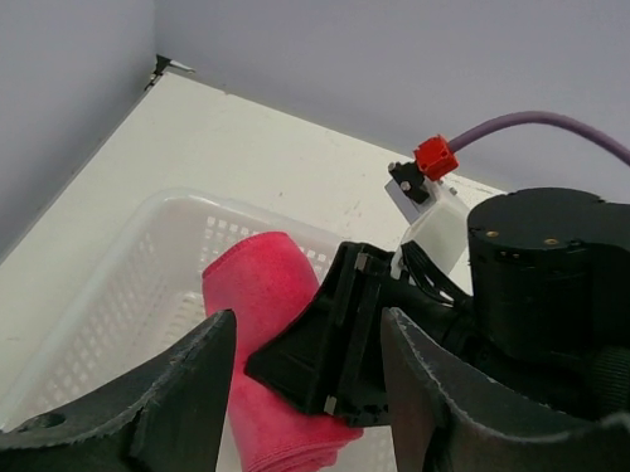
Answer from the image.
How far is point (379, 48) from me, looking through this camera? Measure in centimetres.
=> 64.4 cm
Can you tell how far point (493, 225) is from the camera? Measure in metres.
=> 0.188 m
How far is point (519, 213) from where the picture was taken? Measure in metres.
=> 0.190 m
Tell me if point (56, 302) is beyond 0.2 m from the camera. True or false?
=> true
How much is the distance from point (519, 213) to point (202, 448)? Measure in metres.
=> 0.145 m
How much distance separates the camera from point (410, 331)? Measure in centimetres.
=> 12.1 cm
